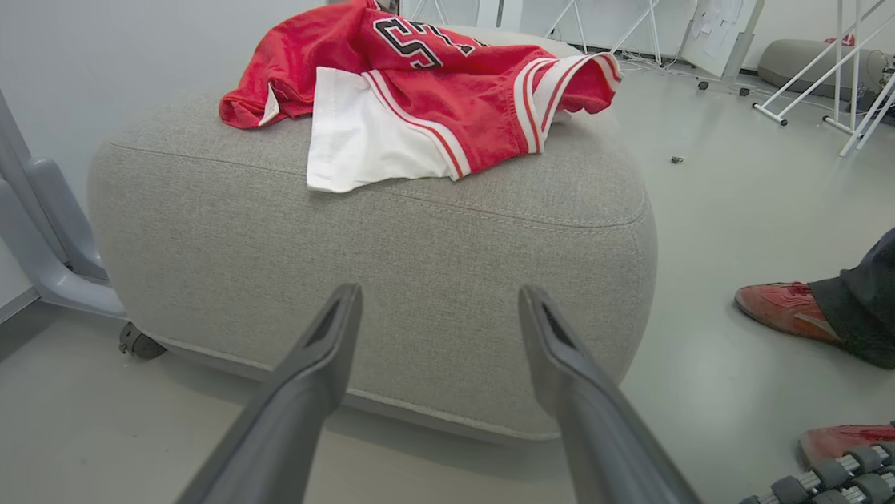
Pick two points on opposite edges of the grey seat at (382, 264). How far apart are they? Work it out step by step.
Physical size ≈ 51.7 cm
Endpoints: (95, 237), (654, 290)
Apparent size = √((654 - 95)² + (290 - 237)²) = 562 px
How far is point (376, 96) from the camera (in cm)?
34.9
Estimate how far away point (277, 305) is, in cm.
35.1
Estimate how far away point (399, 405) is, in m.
0.396
